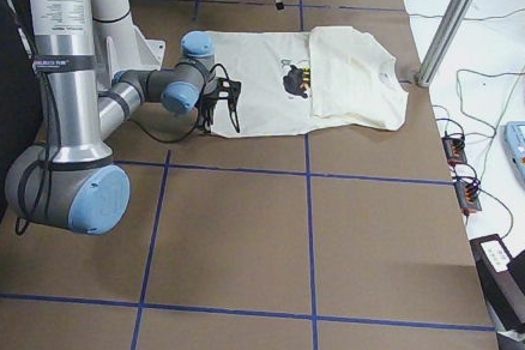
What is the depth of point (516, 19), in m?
1.816
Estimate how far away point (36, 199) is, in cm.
70.7
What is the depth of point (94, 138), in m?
0.697
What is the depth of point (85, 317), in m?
1.005
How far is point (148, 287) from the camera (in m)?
1.047
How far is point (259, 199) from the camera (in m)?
1.188
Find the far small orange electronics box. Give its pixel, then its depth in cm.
(453, 146), 138.2 cm
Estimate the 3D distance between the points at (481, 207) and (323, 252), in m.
0.552
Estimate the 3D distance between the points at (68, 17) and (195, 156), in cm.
67.2
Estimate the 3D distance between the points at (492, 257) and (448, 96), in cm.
66.1
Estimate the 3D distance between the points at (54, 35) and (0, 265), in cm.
67.9
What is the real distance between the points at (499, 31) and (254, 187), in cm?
131.2
